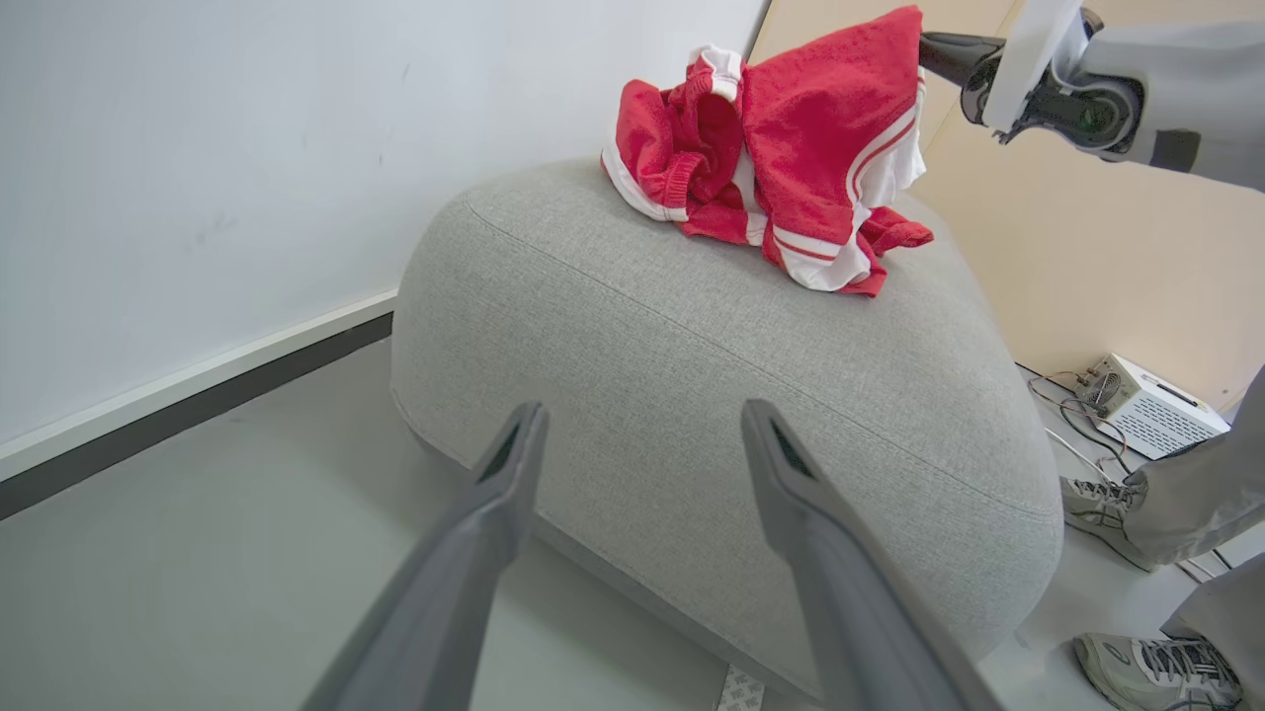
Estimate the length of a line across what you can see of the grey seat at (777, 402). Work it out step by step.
Actual size ≈ 51.2 cm
Endpoints: (459, 196), (1049, 579)
Size in pixels = √((1049 − 459)² + (579 − 196)²) = 703 px
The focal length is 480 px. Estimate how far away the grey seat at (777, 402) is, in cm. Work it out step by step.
Distance = focal length × actual size ÷ size in pixels = 480 × 51.2 ÷ 703 = 35.0 cm
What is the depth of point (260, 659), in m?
0.37
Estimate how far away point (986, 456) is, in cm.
31.5
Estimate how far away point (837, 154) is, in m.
0.33
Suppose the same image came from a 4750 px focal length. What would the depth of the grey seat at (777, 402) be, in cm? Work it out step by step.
Distance = focal length × actual size ÷ size in pixels = 4750 × 51.2 ÷ 703 = 345.9 cm
